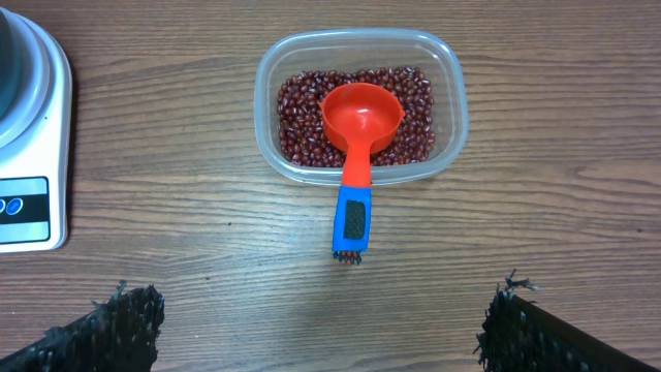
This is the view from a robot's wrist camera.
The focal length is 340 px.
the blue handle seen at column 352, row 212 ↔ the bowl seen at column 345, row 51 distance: 14 cm
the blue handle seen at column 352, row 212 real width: 2 cm
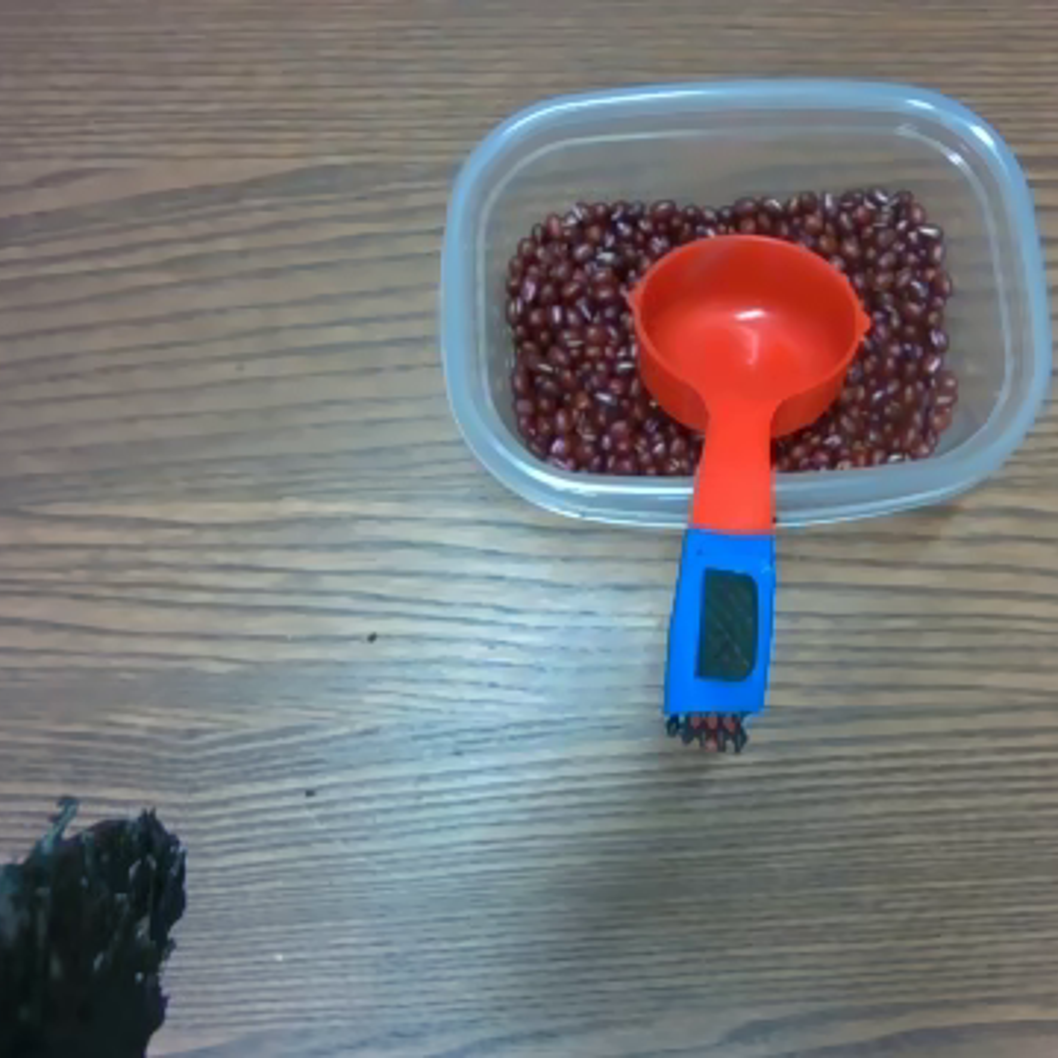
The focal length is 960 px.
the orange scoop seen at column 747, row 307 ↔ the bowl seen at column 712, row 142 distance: 5 cm
